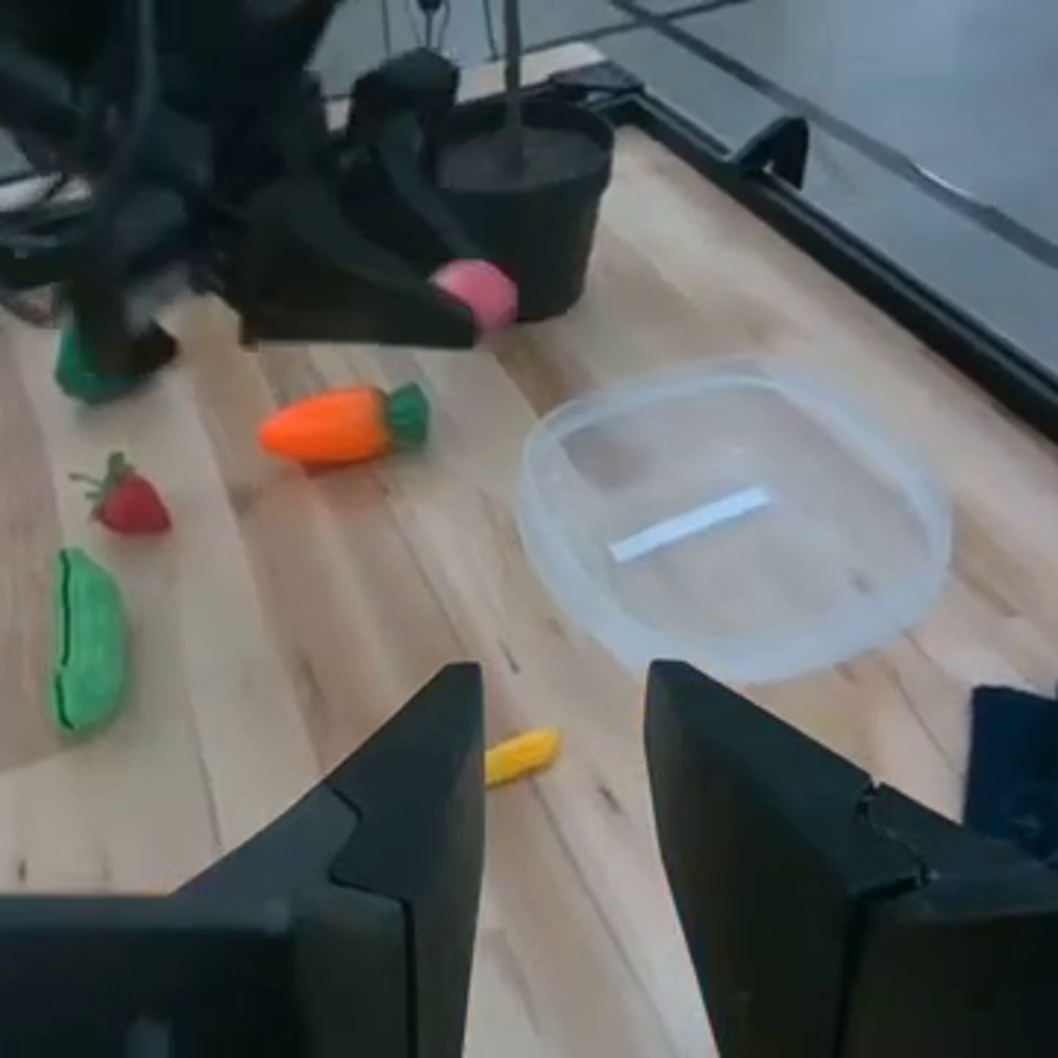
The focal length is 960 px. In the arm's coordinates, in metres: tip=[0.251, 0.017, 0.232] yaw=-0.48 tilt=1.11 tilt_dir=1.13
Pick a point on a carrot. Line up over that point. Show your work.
Carrot: pixel (339, 421)
Spot straight below the gripper: below the image
Offset right in the image ≈ -0.099 m
Offset up in the image ≈ 0.324 m
Image right, in the arm's axes = (cos(yaw), sin(yaw)) = (cos(-0.48), sin(-0.48)) = (0.887, -0.462)
Image up, in the arm's axes = (-sin(yaw), cos(yaw)) = (0.462, 0.887)
Move = offset right × image right + offset up × image up = -0.099 × (0.887, -0.462) + 0.324 × (0.462, 0.887) = (0.062, 0.333) m
Target = tip + move = (0.251, 0.017) + (0.062, 0.333) = (0.313, 0.350) m
Distance to move = √(0.062² + 0.333²) = 0.339 m
Already lined up (within 0.02 m)? 0.339 ≥ 0.02, so no
